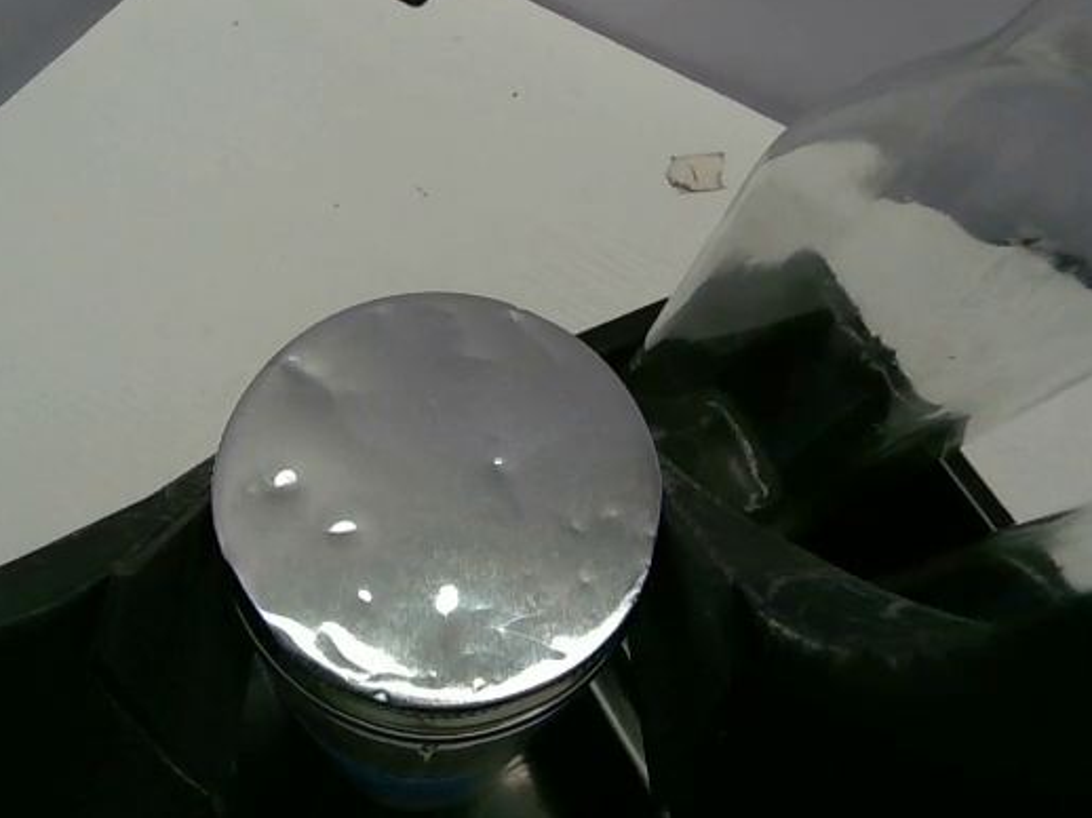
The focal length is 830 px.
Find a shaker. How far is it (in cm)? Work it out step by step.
Pixel: (437, 460)
Endpoints: (273, 673), (598, 357)
Apparent size = √((598 − 273)² + (673 − 357)²) = 453 px
True size ≈ 5.9 cm
Depth = focal length × true size / apparent size = 830 × 5.9 / 453 = 10.8 cm
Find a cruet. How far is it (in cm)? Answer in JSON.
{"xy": [966, 199], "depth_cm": 11.6}
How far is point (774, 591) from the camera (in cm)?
7.9
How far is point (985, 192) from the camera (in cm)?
11.3
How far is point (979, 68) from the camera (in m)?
0.109
